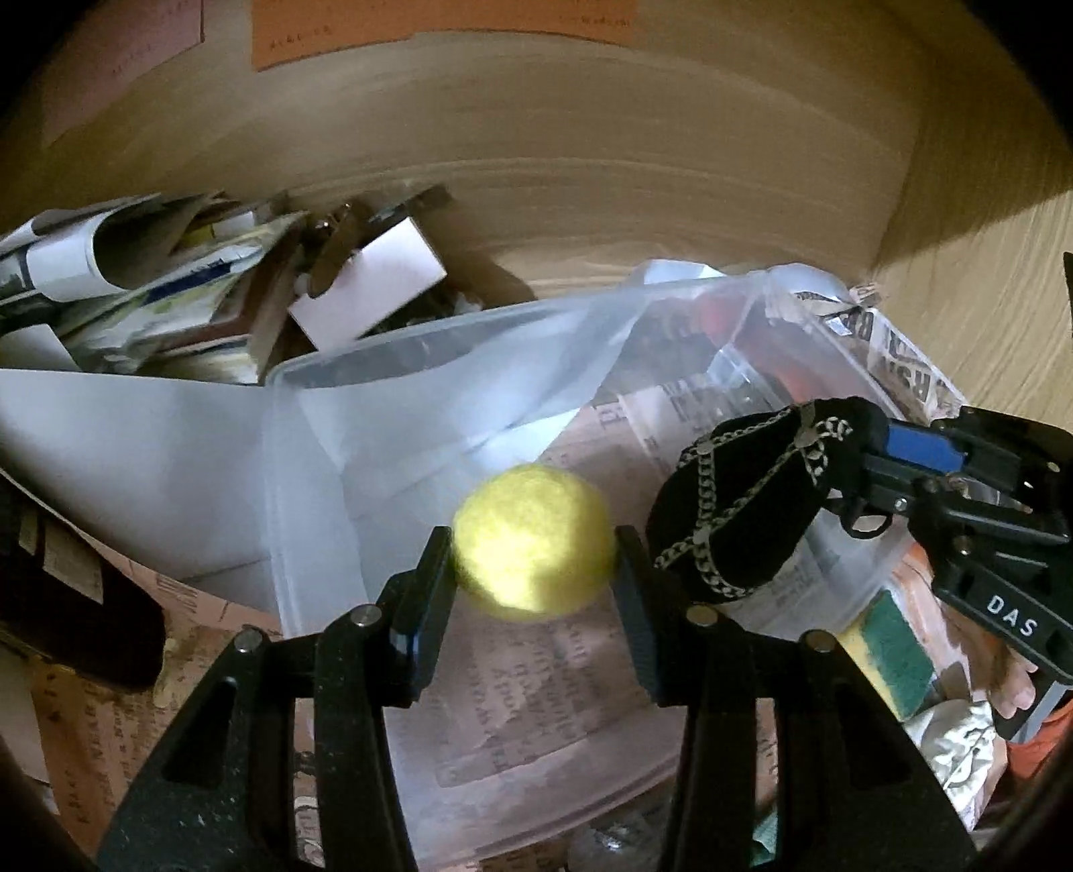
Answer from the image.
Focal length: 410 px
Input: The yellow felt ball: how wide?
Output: 4.3 cm.
